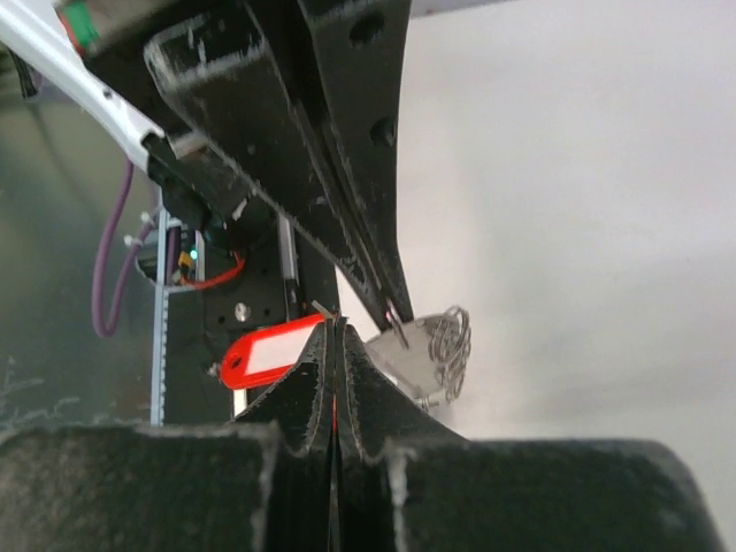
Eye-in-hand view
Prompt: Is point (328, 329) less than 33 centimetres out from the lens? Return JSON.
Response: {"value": true}

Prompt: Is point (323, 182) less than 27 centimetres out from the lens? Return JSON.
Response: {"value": true}

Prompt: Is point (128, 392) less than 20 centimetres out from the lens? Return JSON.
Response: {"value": false}

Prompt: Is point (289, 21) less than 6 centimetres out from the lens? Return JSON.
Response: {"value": false}

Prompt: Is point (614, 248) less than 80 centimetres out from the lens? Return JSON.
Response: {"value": true}

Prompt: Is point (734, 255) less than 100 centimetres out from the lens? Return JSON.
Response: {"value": true}

